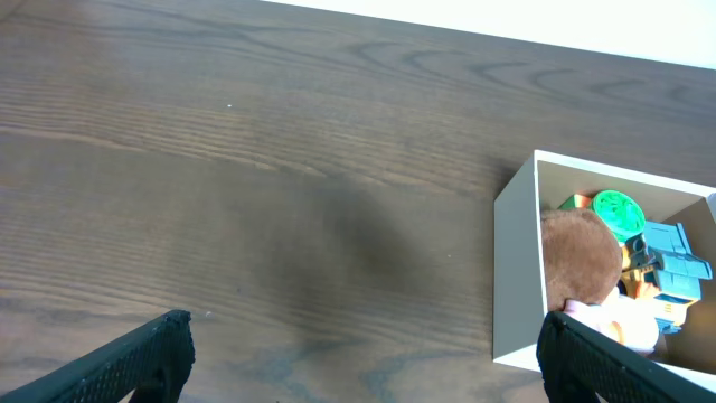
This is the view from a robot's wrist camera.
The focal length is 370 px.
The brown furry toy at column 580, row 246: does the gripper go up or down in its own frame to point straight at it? down
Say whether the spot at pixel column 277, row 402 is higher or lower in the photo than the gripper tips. lower
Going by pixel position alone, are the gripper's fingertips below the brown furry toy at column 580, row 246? yes
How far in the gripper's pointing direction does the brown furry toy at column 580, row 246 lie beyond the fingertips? 19.4 cm
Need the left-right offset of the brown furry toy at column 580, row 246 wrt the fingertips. 19.1 cm to the right
